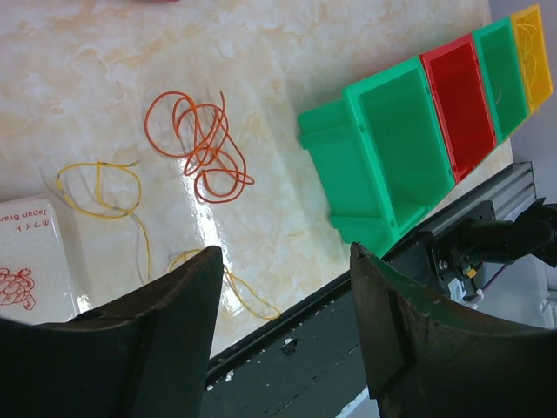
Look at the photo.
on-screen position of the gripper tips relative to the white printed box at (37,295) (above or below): above
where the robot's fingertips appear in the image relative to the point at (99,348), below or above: above
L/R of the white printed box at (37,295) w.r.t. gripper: left
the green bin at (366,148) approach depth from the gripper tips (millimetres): 139
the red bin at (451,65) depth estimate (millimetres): 414
